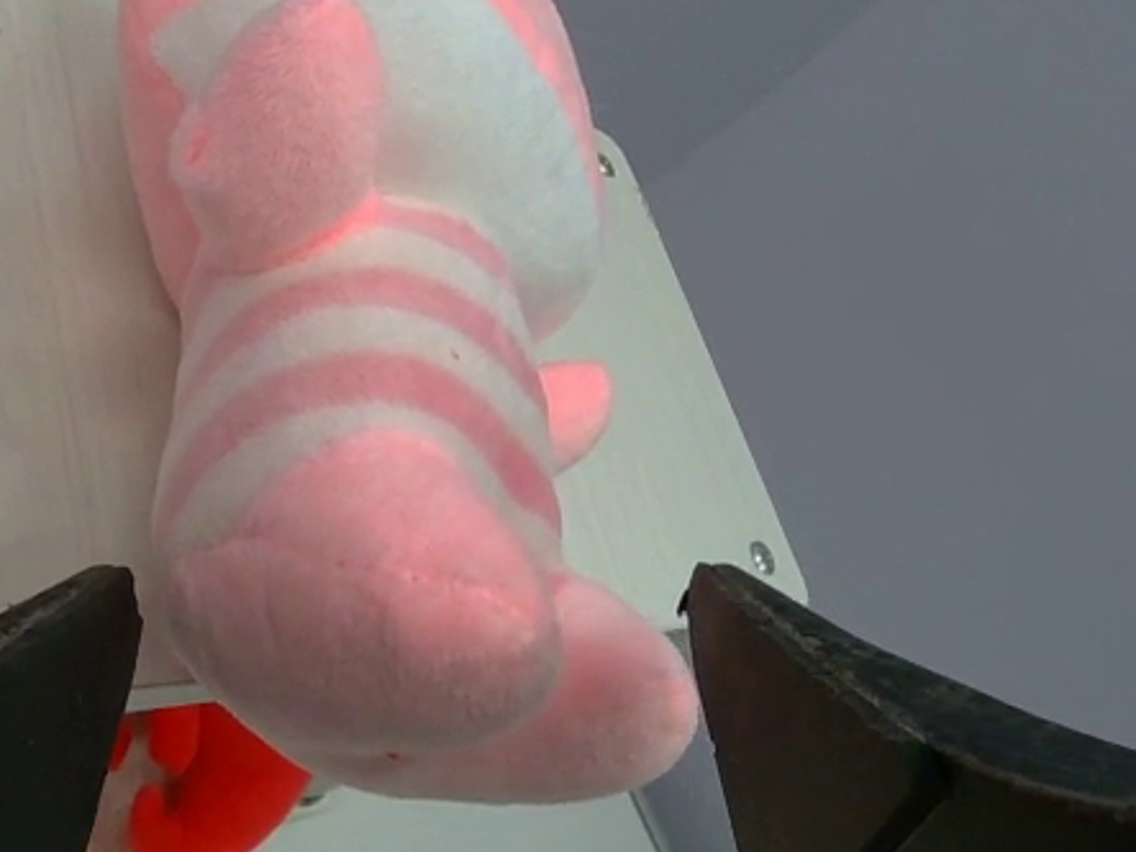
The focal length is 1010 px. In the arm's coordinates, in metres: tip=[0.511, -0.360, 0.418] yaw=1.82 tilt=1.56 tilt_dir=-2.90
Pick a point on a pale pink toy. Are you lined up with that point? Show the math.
Pale pink toy: pixel (360, 121)
Spot straight below the gripper: (411, 580)
Error right in the image ~ -0.033 m
Error up in the image ~ 0.052 m
Image right, in the arm's axes = (cos(yaw), sin(yaw)) = (cos(1.82), sin(1.82)) = (-0.247, 0.969)
Image up, in the arm's axes = (-sin(yaw), cos(yaw)) = (-0.969, -0.247)
Move = error right * image right + error up * image up = -0.033 * (-0.247, 0.969) + 0.052 * (-0.969, -0.247) = (-0.042, -0.045) m
Goal = tip + move = (0.511, -0.360) + (-0.042, -0.045) = (0.469, -0.405) m
Distance to move = sqrt((-0.042)**2 + (-0.045)**2) = 0.062 m
Lined up (within 0.02 m)? 0.062 >= 0.02, so no
